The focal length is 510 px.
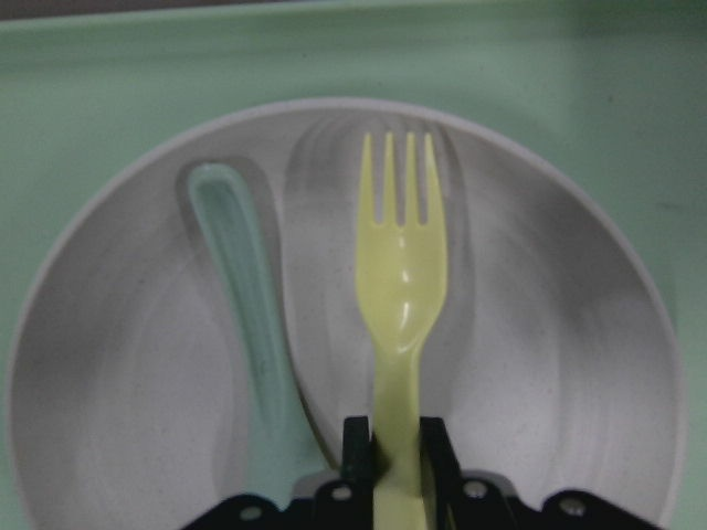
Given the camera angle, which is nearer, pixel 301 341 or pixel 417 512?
pixel 417 512

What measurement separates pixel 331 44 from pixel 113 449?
151 millimetres

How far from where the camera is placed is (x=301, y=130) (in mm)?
145

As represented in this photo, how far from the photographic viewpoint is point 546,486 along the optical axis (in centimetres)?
17.3

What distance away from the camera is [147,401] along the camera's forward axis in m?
0.171

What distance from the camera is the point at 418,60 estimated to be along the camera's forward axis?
0.509 ft

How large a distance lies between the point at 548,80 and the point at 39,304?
167mm

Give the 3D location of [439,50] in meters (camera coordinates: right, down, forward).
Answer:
(0.024, -0.064, 0.155)

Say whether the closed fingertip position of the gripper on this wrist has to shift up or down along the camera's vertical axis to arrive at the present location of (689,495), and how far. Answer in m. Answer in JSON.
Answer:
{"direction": "down", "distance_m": 0.023}

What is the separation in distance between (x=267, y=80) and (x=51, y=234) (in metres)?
0.086

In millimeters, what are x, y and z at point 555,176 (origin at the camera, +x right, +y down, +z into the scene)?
(61, -27, 159)

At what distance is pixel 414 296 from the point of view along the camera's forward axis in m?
0.151

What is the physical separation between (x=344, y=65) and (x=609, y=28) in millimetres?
81

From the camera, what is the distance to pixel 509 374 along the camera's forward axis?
0.170m

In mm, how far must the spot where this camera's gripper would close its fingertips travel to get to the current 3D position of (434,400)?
23

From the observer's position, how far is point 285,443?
0.553ft

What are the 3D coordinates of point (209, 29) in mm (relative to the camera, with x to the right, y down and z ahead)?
(-45, -70, 153)

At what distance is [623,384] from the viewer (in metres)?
0.160

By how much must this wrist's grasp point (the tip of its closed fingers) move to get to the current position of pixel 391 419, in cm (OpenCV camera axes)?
(-0.2, -1.4, -1.2)

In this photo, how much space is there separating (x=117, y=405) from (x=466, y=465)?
4.72 inches

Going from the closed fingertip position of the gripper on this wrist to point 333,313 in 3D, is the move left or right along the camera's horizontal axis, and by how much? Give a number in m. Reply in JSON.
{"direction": "left", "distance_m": 0.020}

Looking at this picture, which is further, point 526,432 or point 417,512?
point 526,432

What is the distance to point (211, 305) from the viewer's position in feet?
0.542

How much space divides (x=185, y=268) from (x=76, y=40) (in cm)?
7.6
